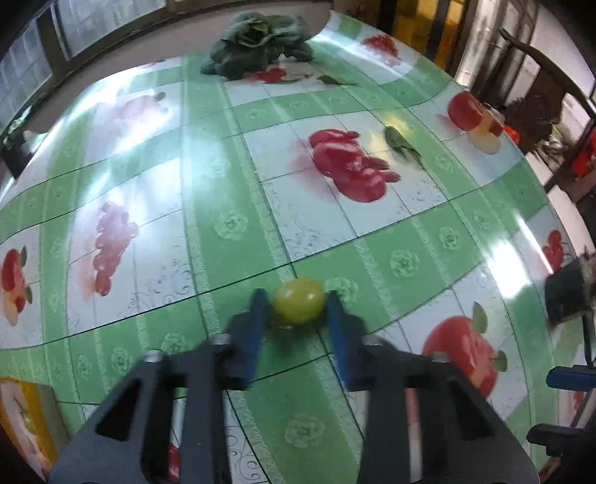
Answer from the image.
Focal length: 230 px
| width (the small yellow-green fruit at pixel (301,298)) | 0.025m |
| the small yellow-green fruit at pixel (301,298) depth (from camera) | 0.110m |
